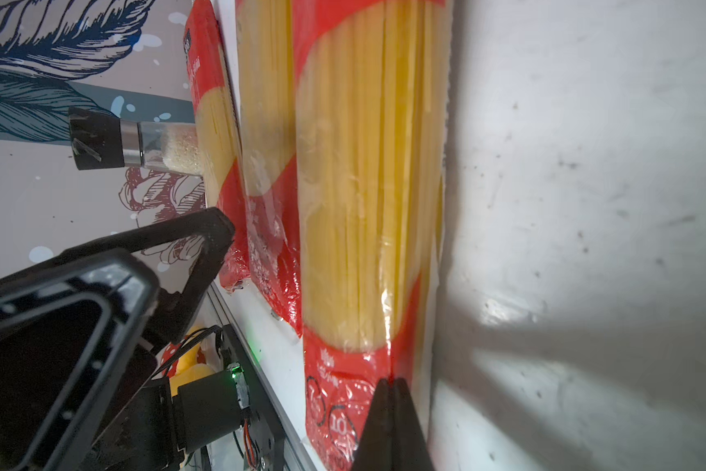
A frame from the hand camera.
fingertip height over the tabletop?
2.6 centimetres
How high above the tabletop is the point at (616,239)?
0.0 centimetres
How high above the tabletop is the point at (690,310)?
0.0 centimetres
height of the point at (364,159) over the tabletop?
2.7 centimetres
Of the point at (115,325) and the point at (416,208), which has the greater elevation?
The point at (115,325)
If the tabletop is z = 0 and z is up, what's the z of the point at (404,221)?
2.2 centimetres
